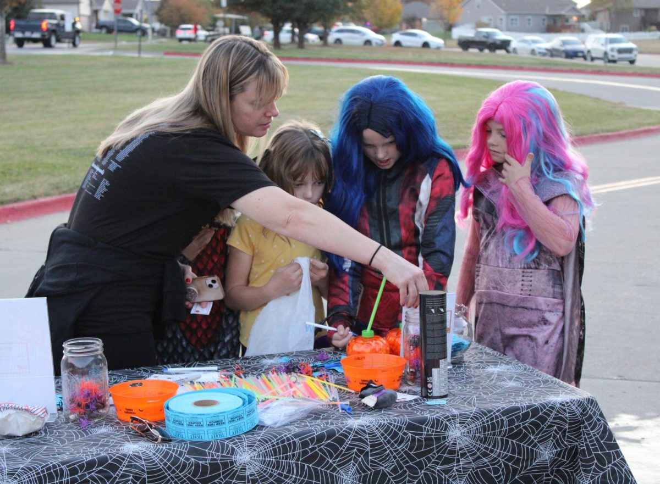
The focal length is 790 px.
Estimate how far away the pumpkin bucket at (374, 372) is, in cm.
251.8
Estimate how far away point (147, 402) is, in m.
2.28
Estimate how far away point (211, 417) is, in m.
2.15
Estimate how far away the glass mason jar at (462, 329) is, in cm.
298.4
